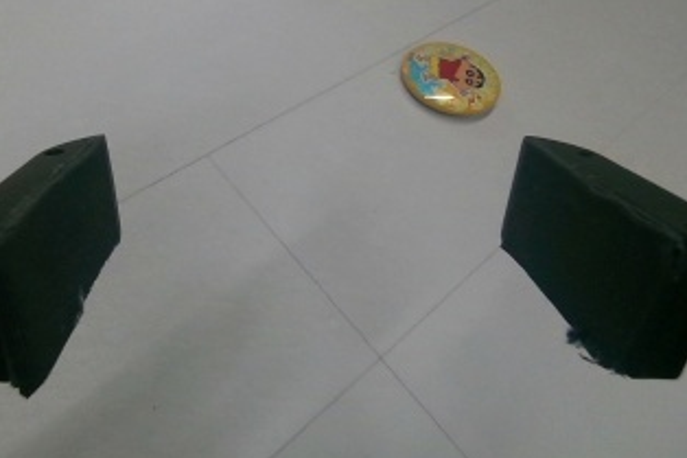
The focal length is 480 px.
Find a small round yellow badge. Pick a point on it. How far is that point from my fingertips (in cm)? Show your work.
Where the fingertips would meet: pixel (301, 185), depth: about 10.8 cm
Small round yellow badge: pixel (449, 75), depth: about 20.7 cm
Forward = object depth - fingertip depth = 20.7 - 10.8 = 9.9 cm
Right of the fingertips: about 6.9 cm
Down from the fingertips: about -5.2 cm
Straight-line distance = sqrt(forward^2 + right^2 + down^2) = sqrt(9.9^2 + 6.9^2 + (-5.2)^2) = 13.1 cm
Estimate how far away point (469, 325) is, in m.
0.155
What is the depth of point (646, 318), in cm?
6.4
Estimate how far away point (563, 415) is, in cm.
14.4
